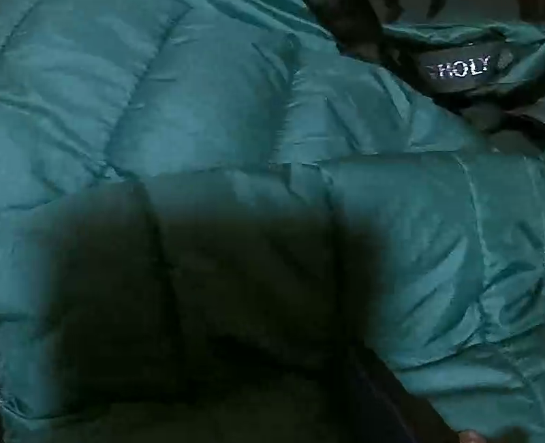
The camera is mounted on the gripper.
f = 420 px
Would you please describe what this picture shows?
A close-up of a teal quilted, padded garment with a dark shadowy area across its lower part and a dark label with pale lettering near the top right.
Identify whichever of pixel (160,298) and pixel (179,76) lies farther from the camera. Use a full sentence.
Checking pixel (160,298) against pixel (179,76), the farther from the camera turns out to be pixel (179,76).
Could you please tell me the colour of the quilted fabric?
Teal green
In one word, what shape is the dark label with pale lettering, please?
Rectangular
how far away is the dark green quilted puffer jacket @ (171,119) from the camera in this shot
Report lengths in centimeters. Use a full sentence.
Seen from the camera, the dark green quilted puffer jacket @ (171,119) lies at a depth of 13.2cm.
Is pixel (362,233) nearer the camera than pixel (385,146) is?
yep
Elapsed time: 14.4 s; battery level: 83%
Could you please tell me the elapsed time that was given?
14.4 s
Find the depth of pixel (445,6). Report lengths in centimeters. Use a full sentence.
From the lens, pixel (445,6) is about 17.6cm away.
